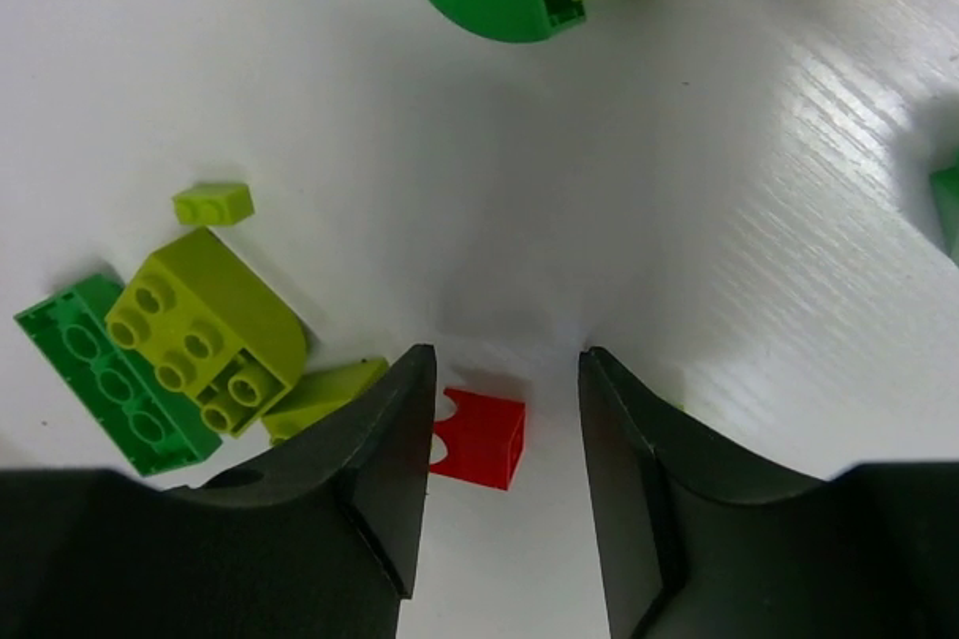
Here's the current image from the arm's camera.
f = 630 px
Current distance from fingertips to the yellow-green lego @ 223,342, in inches?
=> Measured at the fingertips, my distance to the yellow-green lego @ 223,342 is 2.8 inches.
Teleop here — fingers closer to the small red lego @ 483,434 or the green brick @ 152,424?
=> For the small red lego @ 483,434 versus the green brick @ 152,424, the item nearer the tool tip is the small red lego.
